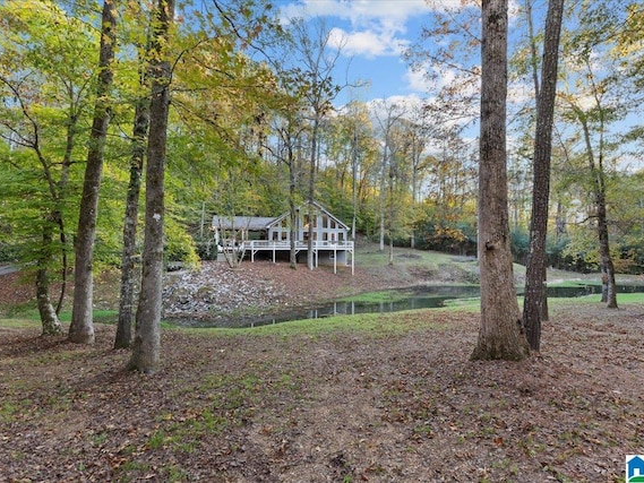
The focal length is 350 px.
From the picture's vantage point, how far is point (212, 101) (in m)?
5.88

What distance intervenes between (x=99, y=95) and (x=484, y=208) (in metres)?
7.00

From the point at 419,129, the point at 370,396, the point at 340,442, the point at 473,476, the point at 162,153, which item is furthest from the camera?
the point at 419,129

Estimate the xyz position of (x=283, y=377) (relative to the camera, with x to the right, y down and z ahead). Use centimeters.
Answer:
(-56, 201, 527)

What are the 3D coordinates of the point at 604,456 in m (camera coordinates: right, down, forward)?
(2.33, 1.77, 2.81)

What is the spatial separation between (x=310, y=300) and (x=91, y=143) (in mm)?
14876

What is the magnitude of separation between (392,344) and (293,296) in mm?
13481

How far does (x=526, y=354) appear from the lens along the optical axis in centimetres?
464

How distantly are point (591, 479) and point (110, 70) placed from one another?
7920 mm

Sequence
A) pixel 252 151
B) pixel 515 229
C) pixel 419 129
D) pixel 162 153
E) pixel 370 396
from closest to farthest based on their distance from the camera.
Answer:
pixel 370 396 → pixel 162 153 → pixel 252 151 → pixel 419 129 → pixel 515 229

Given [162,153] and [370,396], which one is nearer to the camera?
[370,396]

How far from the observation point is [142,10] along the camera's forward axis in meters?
4.87

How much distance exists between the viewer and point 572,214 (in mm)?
12719

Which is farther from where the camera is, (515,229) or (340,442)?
(515,229)

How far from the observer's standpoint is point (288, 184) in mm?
20723

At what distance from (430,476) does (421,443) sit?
449mm

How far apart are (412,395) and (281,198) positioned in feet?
56.9

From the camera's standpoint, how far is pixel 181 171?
22.8ft

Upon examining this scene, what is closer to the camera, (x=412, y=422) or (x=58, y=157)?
(x=412, y=422)

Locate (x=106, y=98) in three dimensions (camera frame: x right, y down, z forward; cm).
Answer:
(-346, -230, 587)

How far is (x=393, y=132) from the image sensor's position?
31.3 metres

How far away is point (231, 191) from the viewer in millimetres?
18553

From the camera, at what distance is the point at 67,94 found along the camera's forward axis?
7436 millimetres
